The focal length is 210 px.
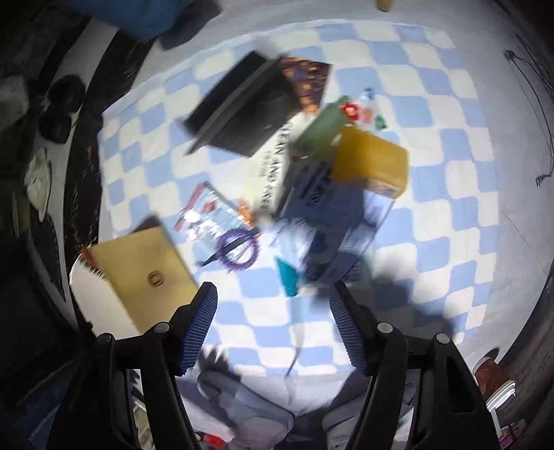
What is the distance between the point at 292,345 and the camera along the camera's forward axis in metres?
0.29

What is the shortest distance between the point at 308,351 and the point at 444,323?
0.22 m

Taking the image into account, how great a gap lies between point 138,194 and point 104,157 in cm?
13.9

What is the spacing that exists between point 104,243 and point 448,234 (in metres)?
0.43

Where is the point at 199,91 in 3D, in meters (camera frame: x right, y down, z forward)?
(-0.099, -0.196, 0.239)

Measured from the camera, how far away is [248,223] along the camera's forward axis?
0.865 ft

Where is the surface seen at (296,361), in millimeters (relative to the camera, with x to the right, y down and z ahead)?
(43, 209, 300)

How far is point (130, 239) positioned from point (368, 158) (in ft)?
0.99

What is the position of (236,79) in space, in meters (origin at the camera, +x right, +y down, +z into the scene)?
(-0.026, -0.119, 0.135)

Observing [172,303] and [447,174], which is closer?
[447,174]

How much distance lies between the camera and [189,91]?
0.796 ft

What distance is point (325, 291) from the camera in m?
0.26

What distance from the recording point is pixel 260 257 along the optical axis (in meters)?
0.27

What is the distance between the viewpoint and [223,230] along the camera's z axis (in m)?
0.28

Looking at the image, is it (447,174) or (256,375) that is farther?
(256,375)

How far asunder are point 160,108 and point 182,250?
0.23 m

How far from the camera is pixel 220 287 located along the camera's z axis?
0.30m

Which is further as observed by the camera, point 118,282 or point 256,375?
point 256,375

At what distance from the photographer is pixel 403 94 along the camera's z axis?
0.18 metres

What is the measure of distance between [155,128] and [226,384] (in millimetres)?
486

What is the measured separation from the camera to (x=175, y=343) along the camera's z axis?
0.07 meters
